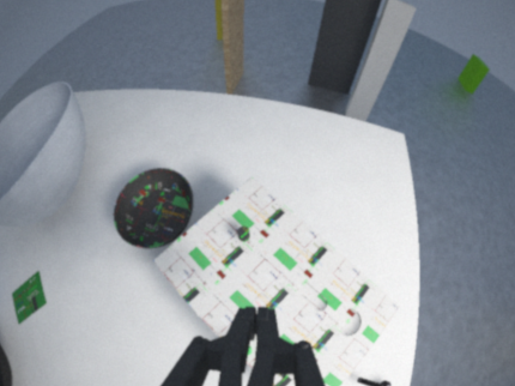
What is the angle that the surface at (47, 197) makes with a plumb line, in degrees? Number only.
18

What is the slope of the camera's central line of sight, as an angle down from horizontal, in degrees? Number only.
60

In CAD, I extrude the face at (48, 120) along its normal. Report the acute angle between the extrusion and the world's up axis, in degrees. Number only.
69

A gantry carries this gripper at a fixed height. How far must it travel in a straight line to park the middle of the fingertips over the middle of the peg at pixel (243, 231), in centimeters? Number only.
7.2

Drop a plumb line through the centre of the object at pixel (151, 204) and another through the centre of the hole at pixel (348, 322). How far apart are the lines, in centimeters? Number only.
23.8

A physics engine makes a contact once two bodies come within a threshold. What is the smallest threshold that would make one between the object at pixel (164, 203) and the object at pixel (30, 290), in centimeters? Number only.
17.1

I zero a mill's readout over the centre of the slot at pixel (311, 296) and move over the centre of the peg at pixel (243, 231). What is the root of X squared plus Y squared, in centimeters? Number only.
7.9

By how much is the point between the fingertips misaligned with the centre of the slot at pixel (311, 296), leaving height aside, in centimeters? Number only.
5.0

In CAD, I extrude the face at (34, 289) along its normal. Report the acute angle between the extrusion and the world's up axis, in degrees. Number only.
0

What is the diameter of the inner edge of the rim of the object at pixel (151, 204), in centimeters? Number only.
10.1

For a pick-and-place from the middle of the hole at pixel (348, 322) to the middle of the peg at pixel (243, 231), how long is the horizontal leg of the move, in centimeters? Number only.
11.9

